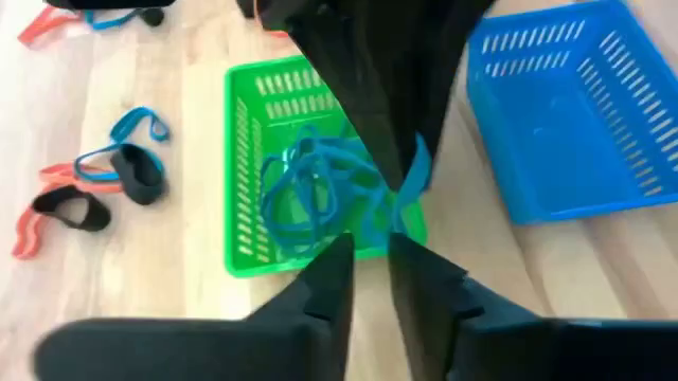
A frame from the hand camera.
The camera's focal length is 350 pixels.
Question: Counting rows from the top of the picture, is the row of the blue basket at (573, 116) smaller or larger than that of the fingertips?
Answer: Smaller

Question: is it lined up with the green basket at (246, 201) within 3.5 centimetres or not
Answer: No

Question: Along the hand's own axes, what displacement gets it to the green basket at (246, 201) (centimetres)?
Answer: Left 7.3 centimetres; down 2.6 centimetres; forward 11.2 centimetres

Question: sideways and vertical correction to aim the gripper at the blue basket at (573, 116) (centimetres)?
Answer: Right 17.2 centimetres; up 2.1 centimetres

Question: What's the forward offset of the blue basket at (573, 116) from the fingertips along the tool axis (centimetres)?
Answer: ~17.7 centimetres

